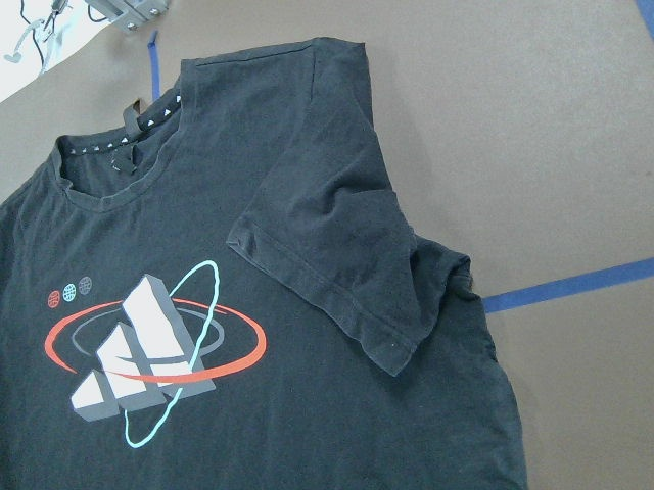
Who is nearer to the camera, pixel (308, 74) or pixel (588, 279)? pixel (588, 279)
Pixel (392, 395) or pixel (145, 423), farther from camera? pixel (145, 423)
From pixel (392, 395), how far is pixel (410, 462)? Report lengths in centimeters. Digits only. 4.0
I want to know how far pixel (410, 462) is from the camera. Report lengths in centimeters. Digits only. 28.7
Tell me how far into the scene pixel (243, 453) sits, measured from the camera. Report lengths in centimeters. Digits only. 34.0
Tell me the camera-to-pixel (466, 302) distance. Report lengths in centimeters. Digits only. 28.8
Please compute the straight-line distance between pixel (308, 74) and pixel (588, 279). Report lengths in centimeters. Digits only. 25.8
